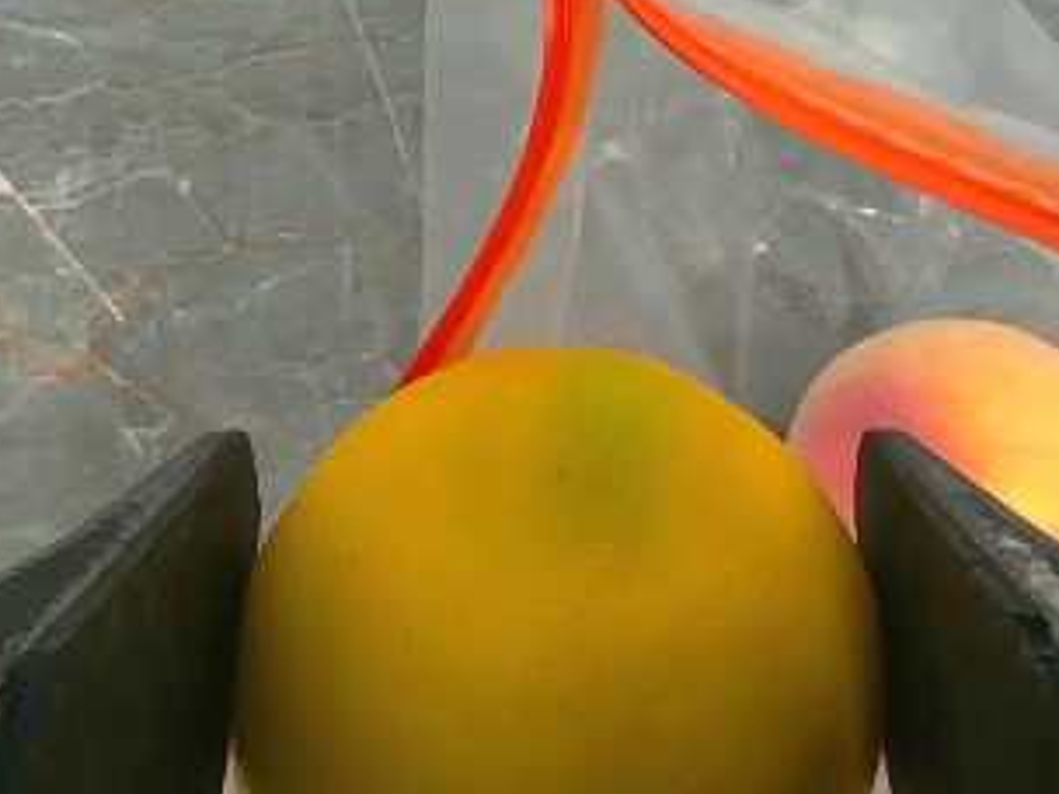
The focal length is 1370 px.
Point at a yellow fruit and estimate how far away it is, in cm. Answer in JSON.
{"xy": [562, 726], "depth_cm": 11.0}
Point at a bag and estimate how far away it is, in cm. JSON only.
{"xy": [733, 179], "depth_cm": 34.6}
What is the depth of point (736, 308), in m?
0.341
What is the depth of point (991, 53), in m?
0.389
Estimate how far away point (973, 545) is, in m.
0.108
